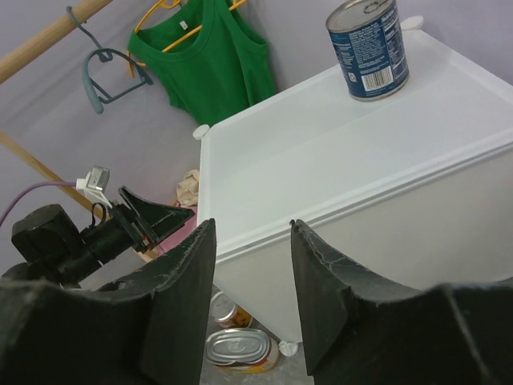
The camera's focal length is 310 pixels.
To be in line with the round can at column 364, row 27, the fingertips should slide 129 millimetres to the right.
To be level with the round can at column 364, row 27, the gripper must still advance 297 millimetres.
